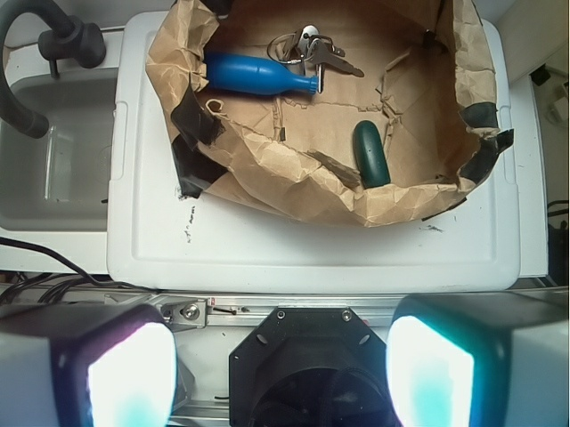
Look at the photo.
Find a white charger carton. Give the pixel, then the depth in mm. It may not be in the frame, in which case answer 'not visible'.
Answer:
not visible
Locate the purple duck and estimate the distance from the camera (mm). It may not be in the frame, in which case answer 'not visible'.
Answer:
not visible
